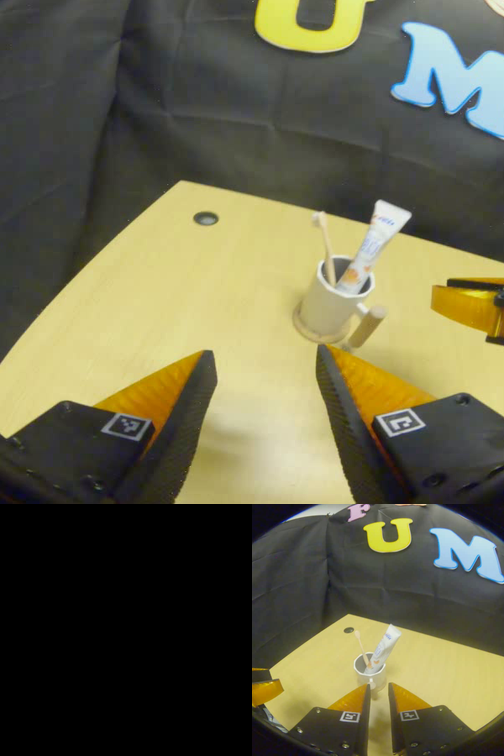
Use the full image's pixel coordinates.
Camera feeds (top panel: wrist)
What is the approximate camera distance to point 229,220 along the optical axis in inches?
19.74

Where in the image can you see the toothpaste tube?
(375, 239)

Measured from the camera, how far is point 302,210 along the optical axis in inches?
22.07

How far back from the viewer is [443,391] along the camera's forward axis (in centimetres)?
25.0

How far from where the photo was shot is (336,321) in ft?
0.990

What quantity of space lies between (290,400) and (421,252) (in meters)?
0.438

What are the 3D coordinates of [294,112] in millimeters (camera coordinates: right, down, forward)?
(109, -407, 604)

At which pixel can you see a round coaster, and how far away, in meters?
(304, 330), 0.326 meters

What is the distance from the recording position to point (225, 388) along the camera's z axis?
257 millimetres

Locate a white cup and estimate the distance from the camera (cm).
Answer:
[328,307], 28.7 cm

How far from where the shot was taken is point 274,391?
26.1 cm

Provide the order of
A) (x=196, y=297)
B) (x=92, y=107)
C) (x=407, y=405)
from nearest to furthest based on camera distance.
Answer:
(x=407, y=405) < (x=196, y=297) < (x=92, y=107)

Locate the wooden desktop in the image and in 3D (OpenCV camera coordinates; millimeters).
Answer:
(187, 299), at (-86, 73, 349)

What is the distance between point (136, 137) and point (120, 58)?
345 mm

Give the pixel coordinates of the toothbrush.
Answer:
[324, 244]

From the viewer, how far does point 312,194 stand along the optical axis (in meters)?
0.734

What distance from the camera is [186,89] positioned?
0.629 meters

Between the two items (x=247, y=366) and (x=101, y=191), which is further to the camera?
(x=101, y=191)

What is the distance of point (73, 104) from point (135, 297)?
25.95 inches

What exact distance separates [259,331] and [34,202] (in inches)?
28.07

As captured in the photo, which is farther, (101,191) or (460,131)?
(101,191)

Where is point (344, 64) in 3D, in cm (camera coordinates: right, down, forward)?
(22.6, -51.9, 48.0)
